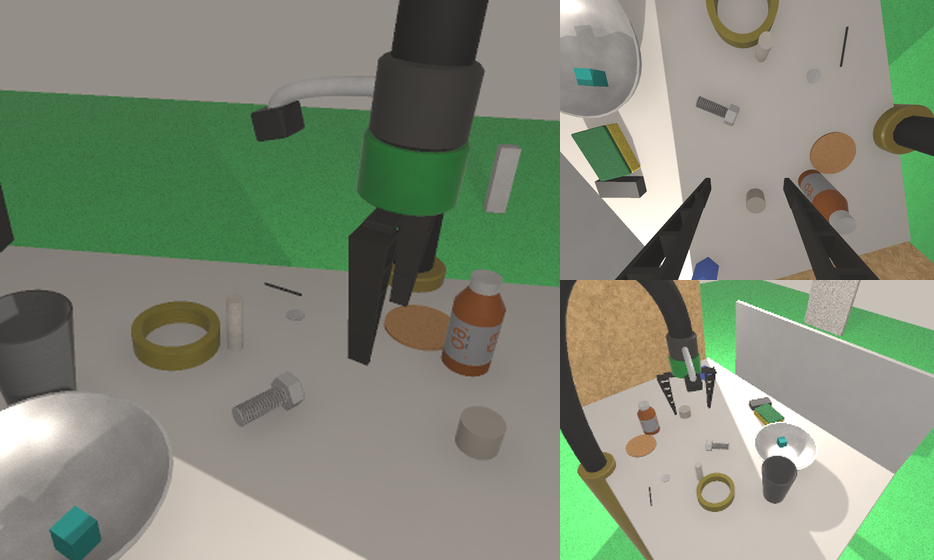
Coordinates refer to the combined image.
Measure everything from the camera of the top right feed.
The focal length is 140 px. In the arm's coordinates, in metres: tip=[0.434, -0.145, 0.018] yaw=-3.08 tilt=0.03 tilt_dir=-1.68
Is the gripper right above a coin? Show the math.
Coin: pixel (813, 76)
Going straight down, the gripper lands at: (747, 152)
Offset right in the picture ≈ 0.112 m
Offset up in the picture ≈ 0.138 m
Picture right, in the arm's axes = (cos(yaw), sin(yaw)) = (cos(-3.08), sin(-3.08)) = (-0.998, -0.062)
Picture up, in the arm's axes = (-sin(yaw), cos(yaw)) = (0.062, -0.998)
Move = offset right · picture right + offset up · picture up = 0.112 · (-0.998, -0.062) + 0.138 · (0.062, -0.998) = (-0.103, -0.145) m
Goal = tip + move = (0.434, -0.145) + (-0.103, -0.145) = (0.331, -0.290) m
Length of the move = √((-0.103)² + (-0.145)²) = 0.178 m
Lined up (within 0.02 m)? 0.178 ≥ 0.02, so no
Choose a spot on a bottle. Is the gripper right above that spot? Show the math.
Bottle: pixel (827, 201)
Going straight down, the gripper lands at: (747, 152)
Offset right in the picture ≈ 0.120 m
Offset up in the picture ≈ -0.045 m
Picture right, in the arm's axes = (cos(yaw), sin(yaw)) = (cos(-3.08), sin(-3.08)) = (-0.998, -0.062)
Picture up, in the arm's axes = (-sin(yaw), cos(yaw)) = (0.062, -0.998)
Move = offset right · picture right + offset up · picture up = 0.120 · (-0.998, -0.062) + (-0.045) · (0.062, -0.998) = (-0.123, 0.037) m
Goal = tip + move = (0.434, -0.145) + (-0.123, 0.037) = (0.311, -0.108) m
Length of the move = √((-0.123)² + 0.037²) = 0.128 m
Lined up (within 0.02 m)? 0.128 ≥ 0.02, so no
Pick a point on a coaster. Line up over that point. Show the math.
Coaster: pixel (833, 153)
Going straight down, the gripper lands at: (747, 152)
Offset right in the picture ≈ 0.167 m
Offset up in the picture ≈ 0.000 m
Picture right, in the arm's axes = (cos(yaw), sin(yaw)) = (cos(-3.08), sin(-3.08)) = (-0.998, -0.062)
Picture up, in the arm's axes = (-sin(yaw), cos(yaw)) = (0.062, -0.998)
Move = offset right · picture right + offset up · picture up = 0.167 · (-0.998, -0.062) + 0.000 · (0.062, -0.998) = (-0.167, -0.010) m
Goal = tip + move = (0.434, -0.145) + (-0.167, -0.010) = (0.267, -0.155) m
Length of the move = √((-0.167)² + (-0.010)²) = 0.167 m
Lined up before the move (within 0.02 m)? 0.167 ≥ 0.02, so no
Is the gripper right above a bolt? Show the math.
Bolt: pixel (719, 110)
Going straight down, the gripper lands at: (747, 152)
Offset right in the picture ≈ -0.045 m
Offset up in the picture ≈ 0.085 m
Picture right, in the arm's axes = (cos(yaw), sin(yaw)) = (cos(-3.08), sin(-3.08)) = (-0.998, -0.062)
Picture up, in the arm's axes = (-sin(yaw), cos(yaw)) = (0.062, -0.998)
Move = offset right · picture right + offset up · picture up = -0.045 · (-0.998, -0.062) + 0.085 · (0.062, -0.998) = (0.050, -0.082) m
Goal = tip + move = (0.434, -0.145) + (0.050, -0.082) = (0.484, -0.227) m
Length of the move = √(0.050² + (-0.082)²) = 0.096 m
Lined up (within 0.02 m)? 0.096 ≥ 0.02, so no
